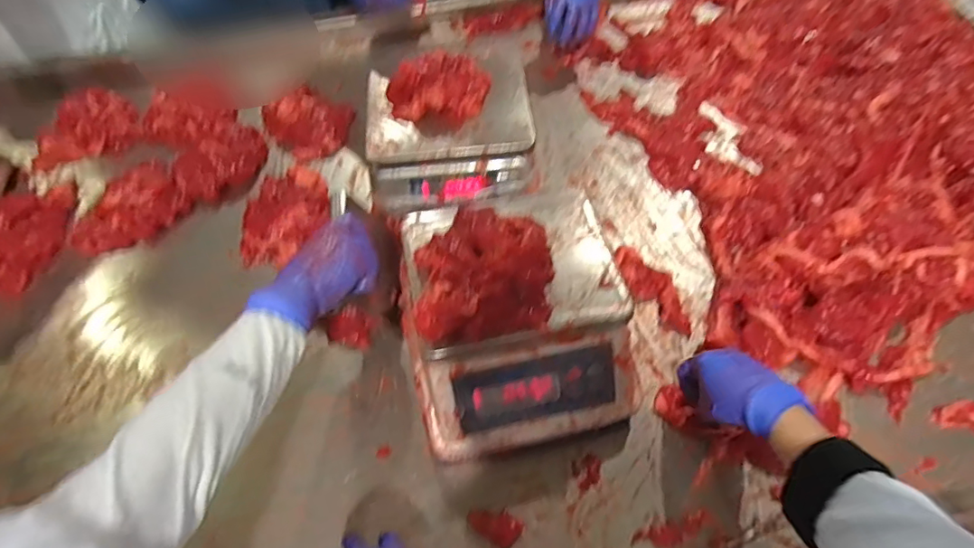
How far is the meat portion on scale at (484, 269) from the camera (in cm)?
51.4
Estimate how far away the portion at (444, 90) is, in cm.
72.0
